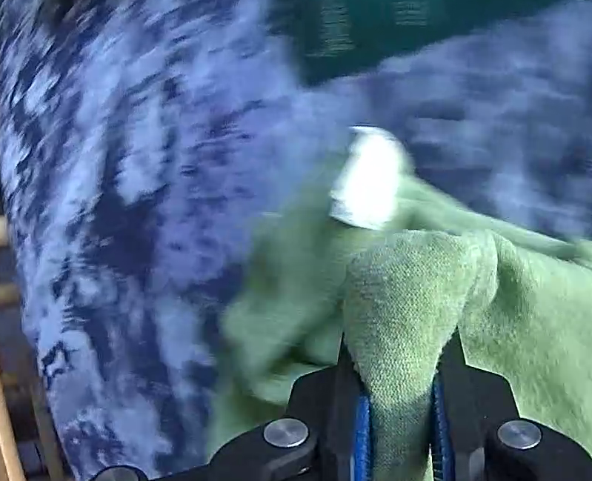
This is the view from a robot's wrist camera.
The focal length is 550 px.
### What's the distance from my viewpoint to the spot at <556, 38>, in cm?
17.9

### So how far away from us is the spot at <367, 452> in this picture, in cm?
7.2

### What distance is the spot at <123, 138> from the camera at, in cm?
32.4

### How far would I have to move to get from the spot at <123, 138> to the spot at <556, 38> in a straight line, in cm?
25.0

